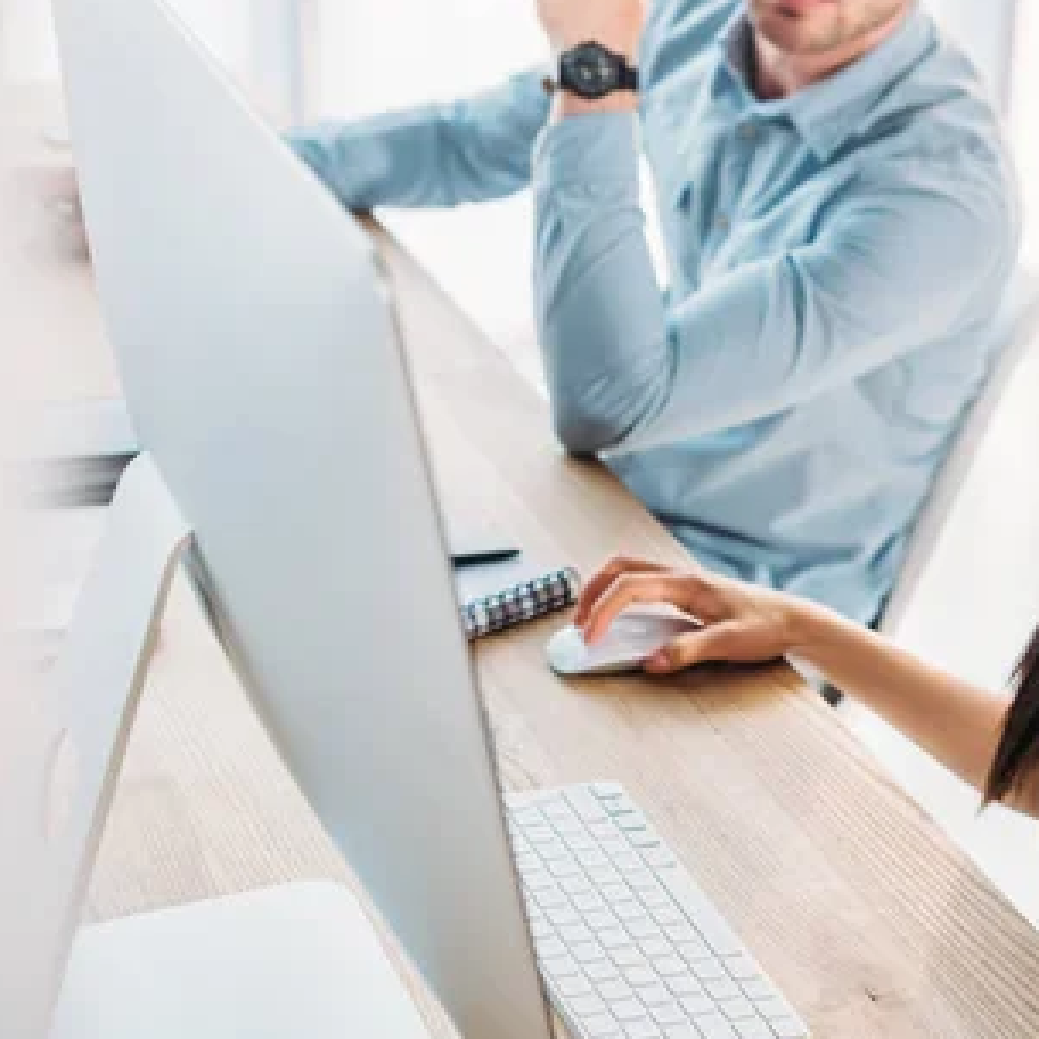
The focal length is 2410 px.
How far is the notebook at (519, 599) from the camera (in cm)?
173.8
